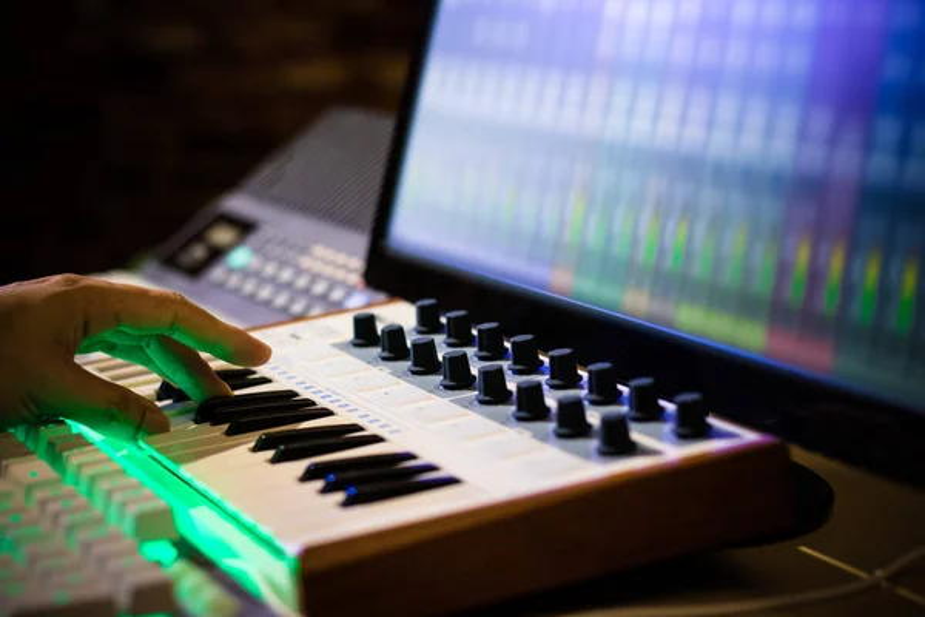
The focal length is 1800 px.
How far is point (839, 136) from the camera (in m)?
0.85
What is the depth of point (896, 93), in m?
0.83
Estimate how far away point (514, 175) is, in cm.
106.3
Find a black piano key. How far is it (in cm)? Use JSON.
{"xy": [392, 489], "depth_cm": 83.2}
